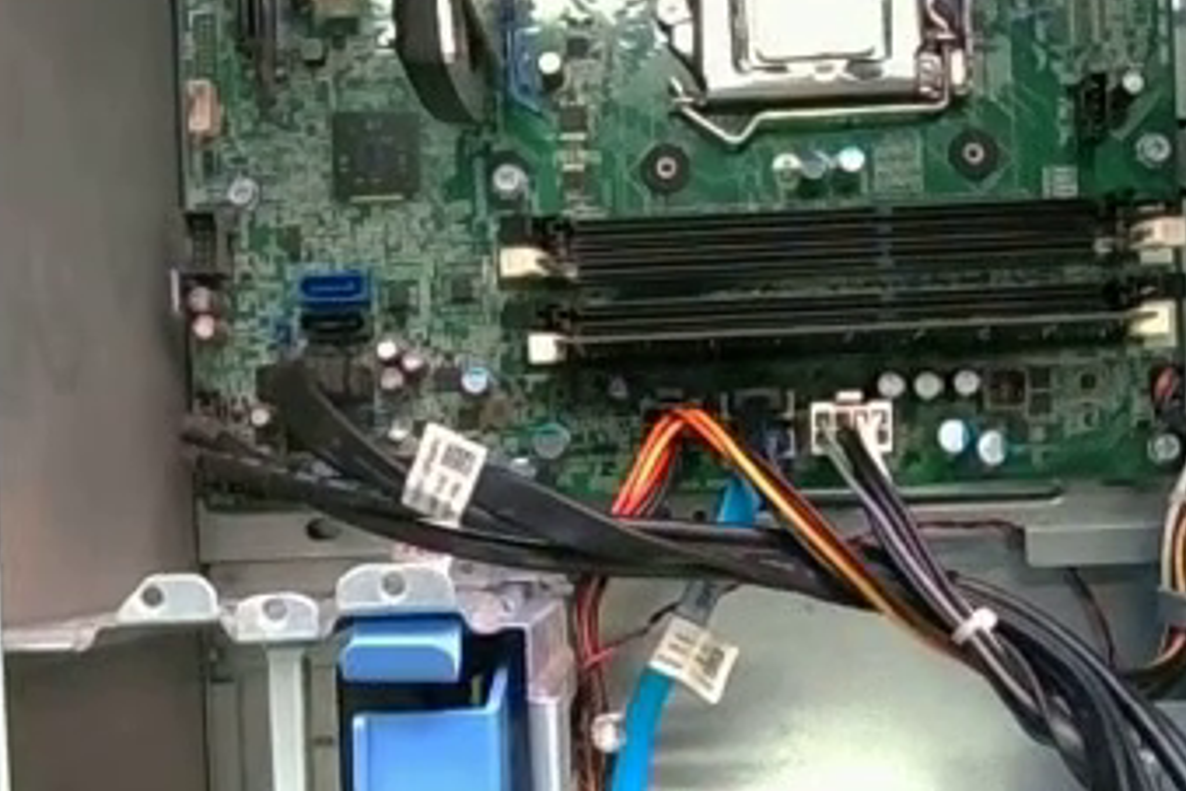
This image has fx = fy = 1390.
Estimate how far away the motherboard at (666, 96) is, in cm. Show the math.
Physical size ≈ 24.3 cm
Edges: (183, 96), (1177, 96)
Size in the image = 1177 - 183 = 994 px
Depth = focal length × physical size / size in the image = 1390 × 24.3 / 994 = 34.0 cm
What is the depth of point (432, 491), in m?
0.275
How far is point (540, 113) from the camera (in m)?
0.338
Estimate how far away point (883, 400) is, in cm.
33.3
